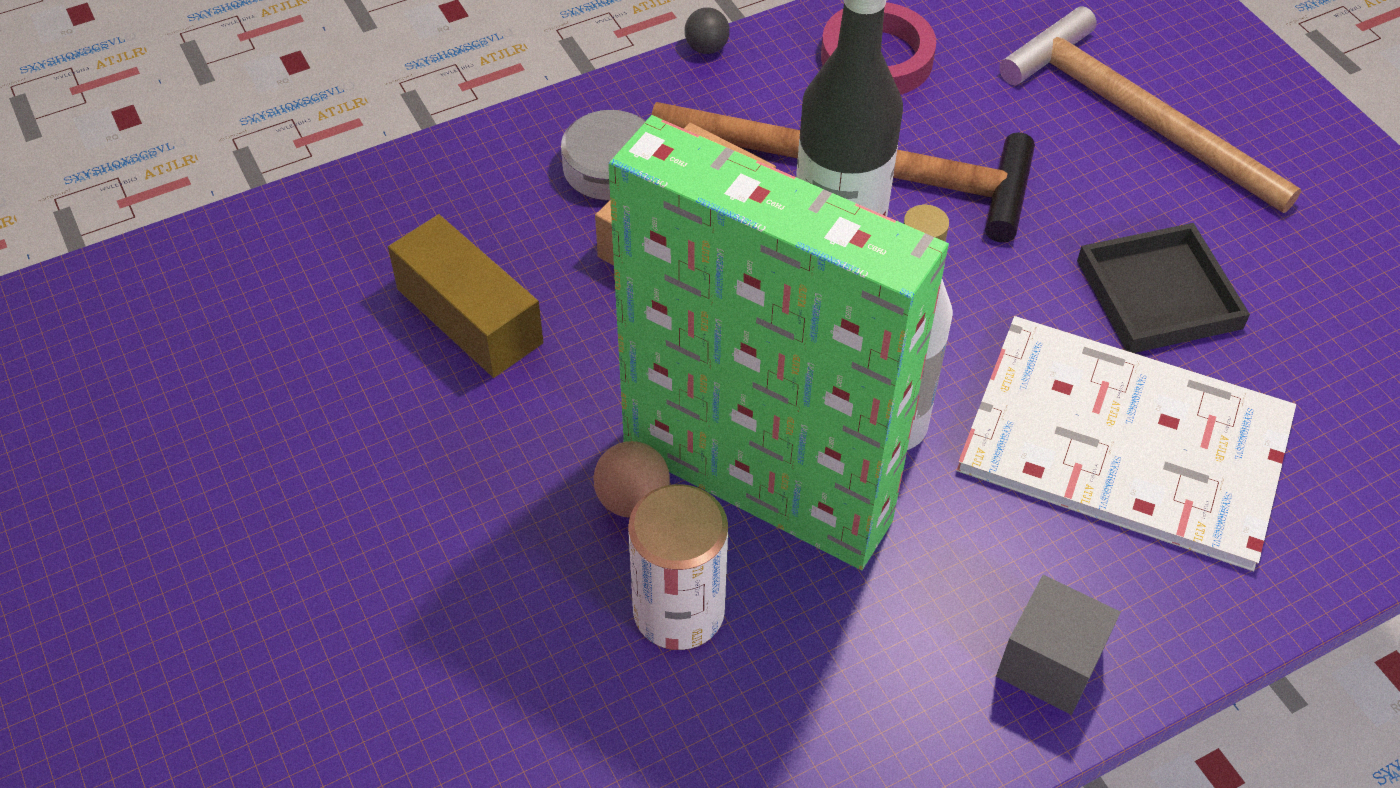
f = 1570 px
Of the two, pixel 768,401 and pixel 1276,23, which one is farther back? pixel 1276,23
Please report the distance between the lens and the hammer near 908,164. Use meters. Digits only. 1.37
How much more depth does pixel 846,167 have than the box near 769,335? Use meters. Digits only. 0.18
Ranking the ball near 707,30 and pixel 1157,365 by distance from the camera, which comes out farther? ball near 707,30
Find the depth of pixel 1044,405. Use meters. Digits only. 1.23
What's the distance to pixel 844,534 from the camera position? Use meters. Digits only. 1.13
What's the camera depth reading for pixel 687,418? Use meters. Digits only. 1.13
